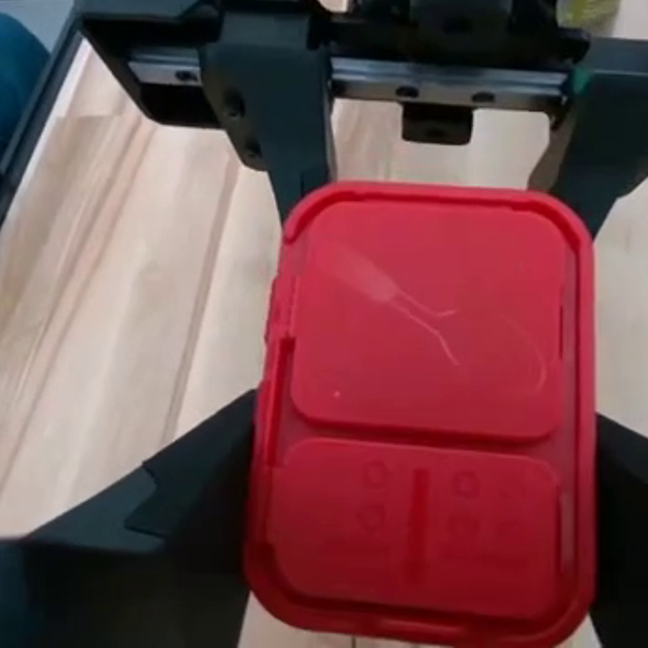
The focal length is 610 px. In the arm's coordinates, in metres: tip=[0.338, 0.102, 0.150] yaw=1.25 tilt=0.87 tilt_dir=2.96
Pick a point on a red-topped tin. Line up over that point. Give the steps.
Red-topped tin: at (421, 516)
Spot straight below the gripper: (410, 418)
Offset right in the picture ≈ 0.003 m
Offset up in the picture ≈ -0.020 m
Picture right, in the arm's axes = (cos(yaw), sin(yaw)) = (cos(1.25), sin(1.25)) = (0.315, 0.949)
Picture up, in the arm's axes = (-sin(yaw), cos(yaw)) = (-0.949, 0.315)
Move = offset right × picture right + offset up × picture up = 0.003 × (0.315, 0.949) + (-0.020) × (-0.949, 0.315) = (0.020, -0.003) m
Goal = tip + move = (0.338, 0.102) + (0.020, -0.003) = (0.358, 0.099) m
Distance to move = √(0.020² + (-0.003)²) = 0.02022 m
Lined up to begin with (within 0.02 m)? 0.02022 ≥ 0.02, so no
